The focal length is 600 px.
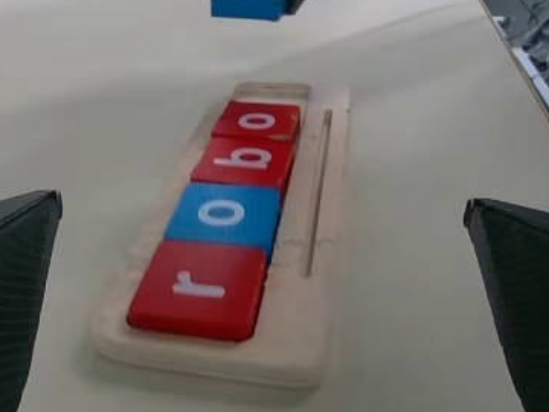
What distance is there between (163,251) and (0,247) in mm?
85

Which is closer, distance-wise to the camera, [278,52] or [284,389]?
[284,389]

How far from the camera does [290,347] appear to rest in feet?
0.45

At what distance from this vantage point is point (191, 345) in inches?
5.41

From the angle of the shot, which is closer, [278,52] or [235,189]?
[235,189]

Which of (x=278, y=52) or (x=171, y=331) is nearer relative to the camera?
(x=171, y=331)

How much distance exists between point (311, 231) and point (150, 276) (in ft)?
0.16

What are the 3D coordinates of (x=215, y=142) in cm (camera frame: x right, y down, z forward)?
(-2.1, -2.2, 20.9)

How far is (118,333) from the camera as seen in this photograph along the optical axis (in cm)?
13.9

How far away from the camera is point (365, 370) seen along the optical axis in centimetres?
14.2

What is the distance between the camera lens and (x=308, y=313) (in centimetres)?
14.6

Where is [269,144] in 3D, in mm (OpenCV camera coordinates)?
(-2, -21, 207)

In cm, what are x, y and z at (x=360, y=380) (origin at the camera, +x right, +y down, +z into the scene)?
(1.9, 3.9, 14.0)

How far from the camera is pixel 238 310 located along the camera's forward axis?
5.51 inches

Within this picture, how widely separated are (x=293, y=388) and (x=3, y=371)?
0.254ft

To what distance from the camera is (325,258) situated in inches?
6.38

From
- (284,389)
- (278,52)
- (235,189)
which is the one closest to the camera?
(284,389)

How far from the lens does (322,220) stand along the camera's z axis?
0.18m

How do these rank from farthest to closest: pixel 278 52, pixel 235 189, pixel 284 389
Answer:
pixel 278 52 > pixel 235 189 > pixel 284 389

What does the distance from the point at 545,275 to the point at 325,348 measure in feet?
0.21

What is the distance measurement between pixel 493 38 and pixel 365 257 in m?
0.20

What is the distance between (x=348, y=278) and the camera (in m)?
0.17

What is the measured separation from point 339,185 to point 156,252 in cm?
6.6
